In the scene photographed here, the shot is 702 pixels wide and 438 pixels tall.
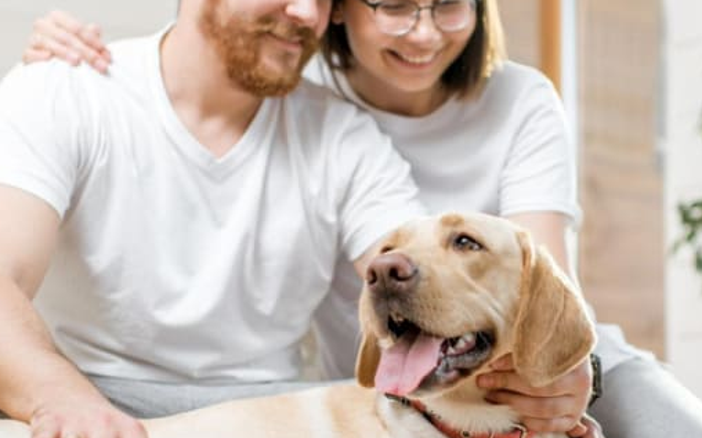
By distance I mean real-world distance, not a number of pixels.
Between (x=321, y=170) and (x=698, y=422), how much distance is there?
2.78ft

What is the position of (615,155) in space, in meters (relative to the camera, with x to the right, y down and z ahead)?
(1.15, -0.28, 5.54)

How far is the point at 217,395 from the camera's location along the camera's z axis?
7.43 ft

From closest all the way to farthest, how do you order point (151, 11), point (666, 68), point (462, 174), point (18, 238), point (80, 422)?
point (80, 422) < point (18, 238) < point (462, 174) < point (666, 68) < point (151, 11)

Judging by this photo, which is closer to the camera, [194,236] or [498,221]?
[498,221]

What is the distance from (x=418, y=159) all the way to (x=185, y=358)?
0.64m

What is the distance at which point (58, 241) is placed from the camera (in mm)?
2297

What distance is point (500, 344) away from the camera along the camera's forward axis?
1734 millimetres

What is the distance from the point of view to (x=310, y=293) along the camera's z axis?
246 cm

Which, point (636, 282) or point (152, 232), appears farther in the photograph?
point (636, 282)

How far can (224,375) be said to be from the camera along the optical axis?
2351 mm

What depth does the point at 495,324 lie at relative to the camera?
5.68ft

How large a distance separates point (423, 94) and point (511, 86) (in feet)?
0.66

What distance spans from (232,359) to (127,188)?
364 mm

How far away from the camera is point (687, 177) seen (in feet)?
16.4

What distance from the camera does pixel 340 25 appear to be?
2.61m

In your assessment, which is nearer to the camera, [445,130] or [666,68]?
[445,130]

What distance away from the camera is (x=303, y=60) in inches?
93.9

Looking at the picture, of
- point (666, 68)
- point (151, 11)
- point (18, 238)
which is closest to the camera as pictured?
point (18, 238)

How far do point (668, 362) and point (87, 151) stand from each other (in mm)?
3239

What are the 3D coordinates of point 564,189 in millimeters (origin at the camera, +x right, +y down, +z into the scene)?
(426, -58, 2553)

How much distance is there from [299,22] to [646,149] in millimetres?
3305

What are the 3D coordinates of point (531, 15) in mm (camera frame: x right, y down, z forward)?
(861, -966, 6148)
